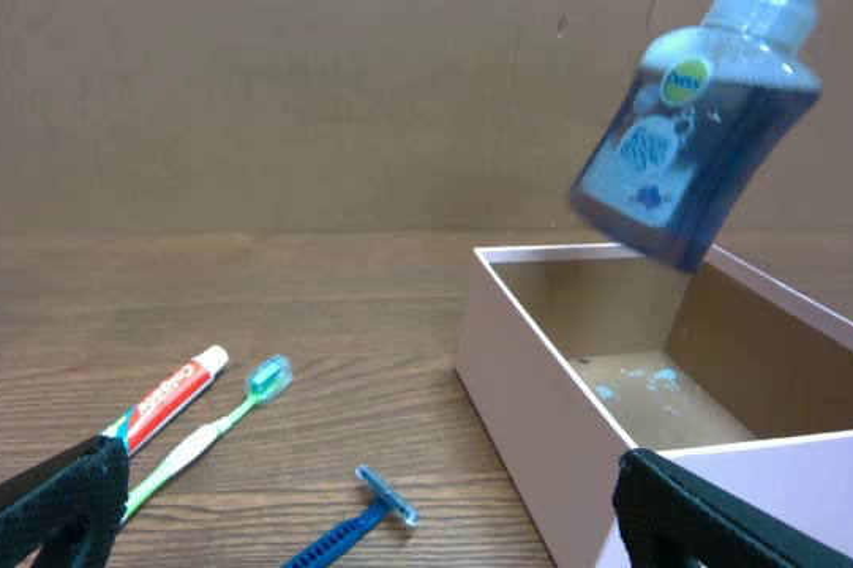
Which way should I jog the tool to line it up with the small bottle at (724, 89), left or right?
right
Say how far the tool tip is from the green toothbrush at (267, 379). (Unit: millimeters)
266 mm
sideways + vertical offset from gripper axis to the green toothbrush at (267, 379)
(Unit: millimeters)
70 mm to the left, 139 mm down
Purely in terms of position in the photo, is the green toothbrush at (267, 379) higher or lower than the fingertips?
higher
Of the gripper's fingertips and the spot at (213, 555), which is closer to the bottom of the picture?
the spot at (213, 555)
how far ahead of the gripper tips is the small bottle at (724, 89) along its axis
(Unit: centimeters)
17 cm
